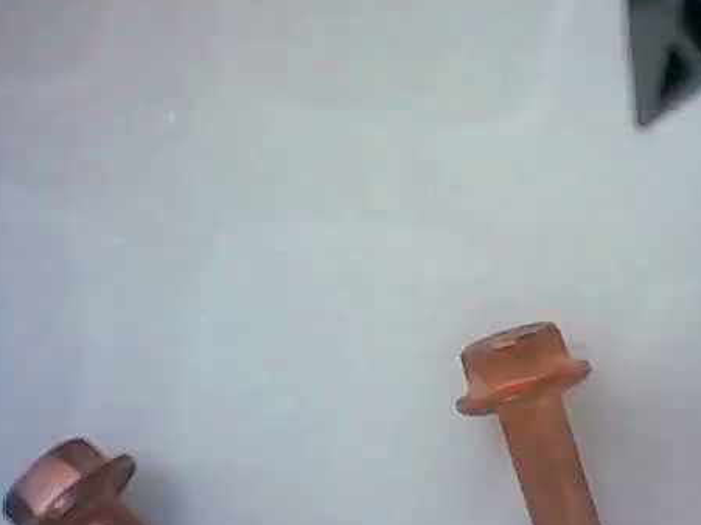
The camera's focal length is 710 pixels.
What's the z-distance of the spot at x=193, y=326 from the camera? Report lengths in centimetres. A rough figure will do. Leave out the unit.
23
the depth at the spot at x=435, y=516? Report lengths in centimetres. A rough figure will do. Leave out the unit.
24
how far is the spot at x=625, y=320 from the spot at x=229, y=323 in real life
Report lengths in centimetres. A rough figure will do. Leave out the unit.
13
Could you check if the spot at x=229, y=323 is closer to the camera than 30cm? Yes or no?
Yes
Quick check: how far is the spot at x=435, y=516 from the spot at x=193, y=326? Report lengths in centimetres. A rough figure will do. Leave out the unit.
10
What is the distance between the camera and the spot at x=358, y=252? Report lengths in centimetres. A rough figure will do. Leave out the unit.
23
